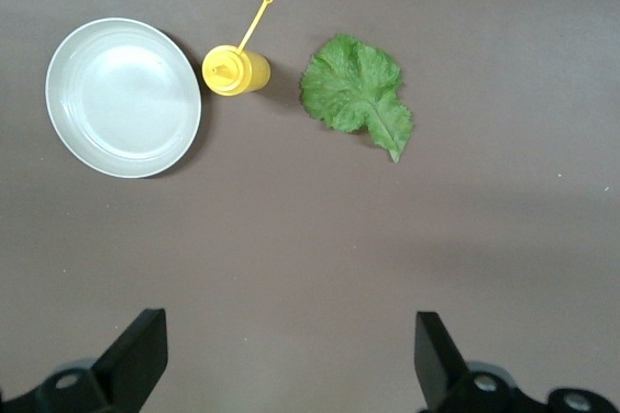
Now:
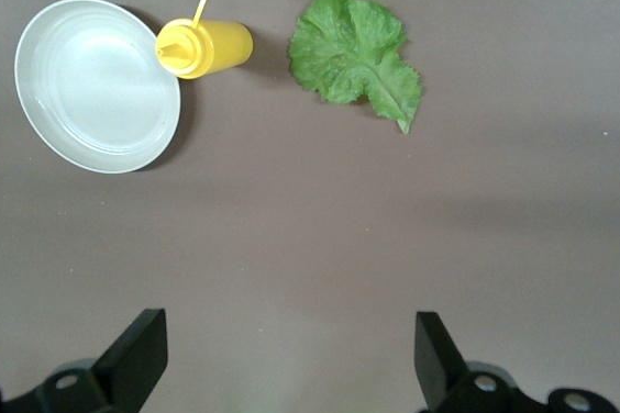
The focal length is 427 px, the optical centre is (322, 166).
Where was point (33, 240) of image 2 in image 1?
[30, 238]
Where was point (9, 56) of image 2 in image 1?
[39, 62]
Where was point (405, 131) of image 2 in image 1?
[395, 160]
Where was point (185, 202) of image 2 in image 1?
[188, 211]
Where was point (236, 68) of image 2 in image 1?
[253, 93]
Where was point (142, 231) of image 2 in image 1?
[142, 235]
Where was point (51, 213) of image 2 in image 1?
[53, 213]
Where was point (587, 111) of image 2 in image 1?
[546, 155]
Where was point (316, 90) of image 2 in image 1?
[321, 118]
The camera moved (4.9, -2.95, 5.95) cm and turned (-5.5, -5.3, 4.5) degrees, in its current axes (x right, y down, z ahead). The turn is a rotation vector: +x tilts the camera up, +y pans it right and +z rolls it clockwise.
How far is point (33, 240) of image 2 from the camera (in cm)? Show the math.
Same point in image 1: (30, 238)
Lens distortion: small
Corrected for the turn = (30, 238) rotated by (5.5, 5.3, -4.5) degrees = (92, 213)
Shift in x = 92 - 33 = 59 px
Pixels from centre = 92 - 322 = -230 px
Depth = (focal length · move right - pixels from centre · move ahead) / shift = (427 · 4.9 - (-230) · 5.95) / 59 = (2092.3 - (-1368.5)) / 59 = 3460.8 / 59 = 58.7 cm
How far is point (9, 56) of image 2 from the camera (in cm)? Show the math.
Same point in image 1: (39, 62)
Lens distortion: small
Corrected for the turn = (39, 62) rotated by (5.5, 5.3, -4.5) degrees = (78, 45)
Shift in x = 78 - 9 = 69 px
Pixels from centre = 78 - 322 = -244 px
Depth = (focal length · move right - pixels from centre · move ahead) / shift = (427 · 4.9 - (-244) · 5.95) / 69 = (2092.3 - (-1451.8)) / 69 = 3544.1 / 69 = 51.4 cm
